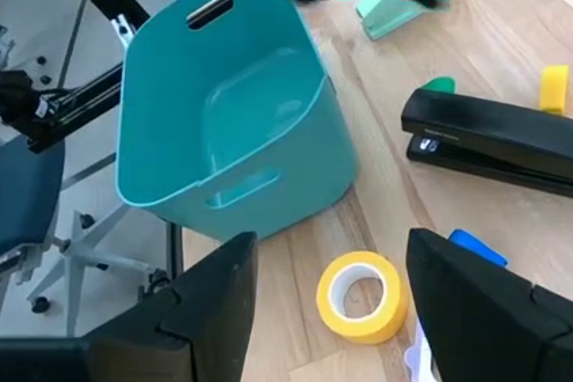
Prompt: If y counts upward from the bottom of the image, does max(y of the stapler, y of the yellow tape roll) equal the y of the stapler? Answer in JSON.
Response: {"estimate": "yes"}

Prompt: Suppose the photo is turned upside down. Does the stapler end up nearer the bottom than the yellow tape roll? Answer in JSON.
Response: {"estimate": "yes"}

Prompt: Of right or left, which half of the picture lacks the stapler? Answer in JSON.
Response: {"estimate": "left"}

Prompt: Suppose the stapler slid a tiny bit right within the picture. Would its on-screen distance from the yellow tape roll grow? Answer in JSON.
Response: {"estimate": "yes"}

Prompt: If I tell the robot to shift its gripper rightward in the camera frame, will that help it reach the yellow tape roll? Answer in JSON.
Response: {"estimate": "yes"}

